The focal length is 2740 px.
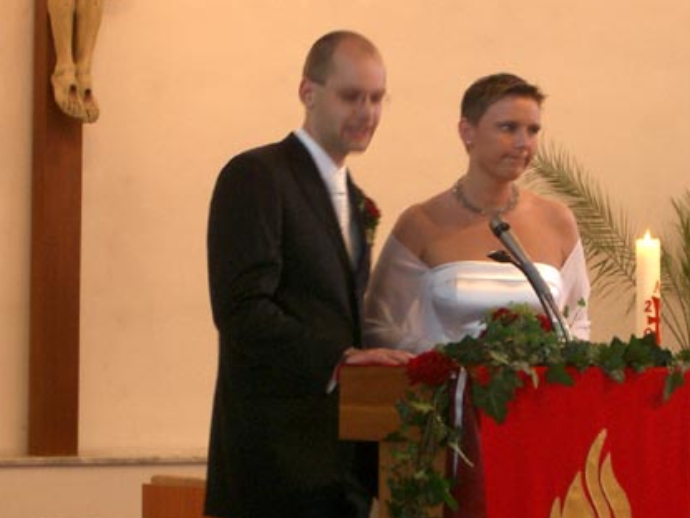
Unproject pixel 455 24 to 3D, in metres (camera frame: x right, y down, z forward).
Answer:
(0.55, -1.17, 13.66)

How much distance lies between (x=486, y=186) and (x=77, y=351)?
5.74m

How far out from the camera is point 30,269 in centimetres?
1170

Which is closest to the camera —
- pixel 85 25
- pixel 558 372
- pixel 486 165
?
pixel 558 372

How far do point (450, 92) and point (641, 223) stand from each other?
1499 mm

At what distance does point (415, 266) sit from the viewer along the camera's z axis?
6.13m

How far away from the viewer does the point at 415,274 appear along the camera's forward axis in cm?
612

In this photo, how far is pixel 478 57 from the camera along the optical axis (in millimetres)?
13739

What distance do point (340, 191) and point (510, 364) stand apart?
0.94 meters

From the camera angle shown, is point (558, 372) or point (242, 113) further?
point (242, 113)

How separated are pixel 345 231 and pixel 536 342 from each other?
856mm

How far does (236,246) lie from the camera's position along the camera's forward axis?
5.42 meters

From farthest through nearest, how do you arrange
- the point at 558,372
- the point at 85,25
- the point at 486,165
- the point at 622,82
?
the point at 622,82 > the point at 85,25 > the point at 486,165 > the point at 558,372

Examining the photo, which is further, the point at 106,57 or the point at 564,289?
the point at 106,57

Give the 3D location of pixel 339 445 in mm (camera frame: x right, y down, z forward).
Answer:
(-12, 374, 5483)

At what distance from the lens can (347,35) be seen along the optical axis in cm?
556

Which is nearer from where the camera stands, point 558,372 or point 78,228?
point 558,372

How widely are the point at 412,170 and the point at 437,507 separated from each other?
8571mm

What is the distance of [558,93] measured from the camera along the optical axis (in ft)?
46.4

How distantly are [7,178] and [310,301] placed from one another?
20.7ft

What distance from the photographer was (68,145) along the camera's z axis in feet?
38.0

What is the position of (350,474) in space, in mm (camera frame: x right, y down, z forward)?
(12, 432, 5505)

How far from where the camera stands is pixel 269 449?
5395mm
